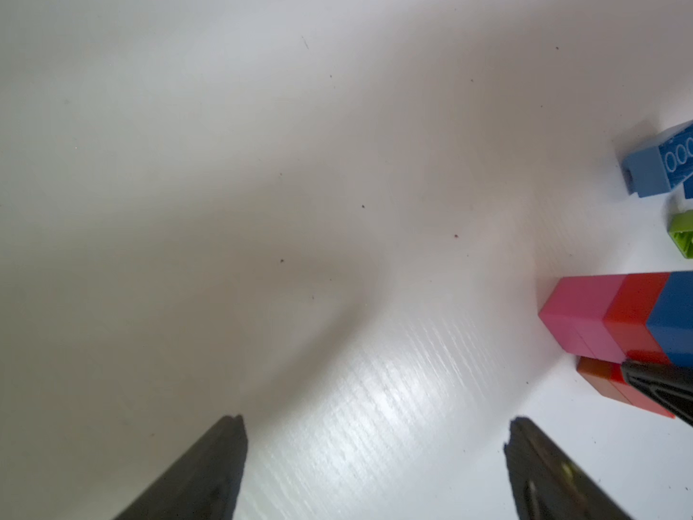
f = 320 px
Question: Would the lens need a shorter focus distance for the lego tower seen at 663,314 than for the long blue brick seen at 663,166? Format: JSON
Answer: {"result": "yes"}

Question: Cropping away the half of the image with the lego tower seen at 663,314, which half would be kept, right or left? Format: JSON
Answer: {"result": "left"}

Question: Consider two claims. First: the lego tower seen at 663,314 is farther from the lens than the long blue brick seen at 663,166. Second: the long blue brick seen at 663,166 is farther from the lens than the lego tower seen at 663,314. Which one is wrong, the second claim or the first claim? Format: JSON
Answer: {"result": "the first claim"}

